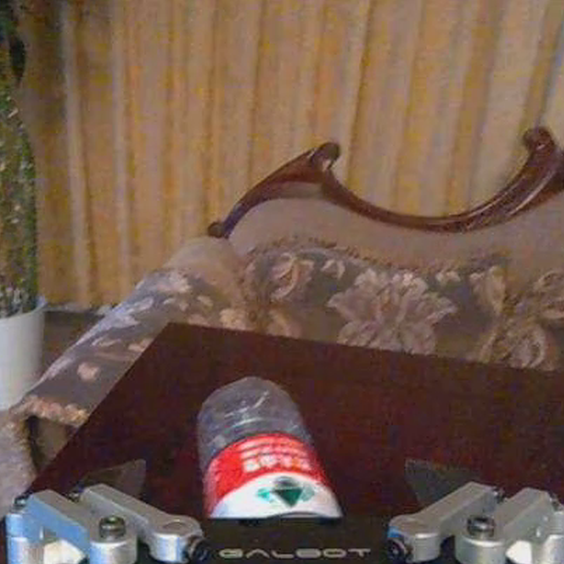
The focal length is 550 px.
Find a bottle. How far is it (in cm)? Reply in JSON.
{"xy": [261, 469], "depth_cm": 26.7}
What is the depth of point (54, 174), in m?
2.246
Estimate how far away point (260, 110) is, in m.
2.040
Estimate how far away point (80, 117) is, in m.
2.141
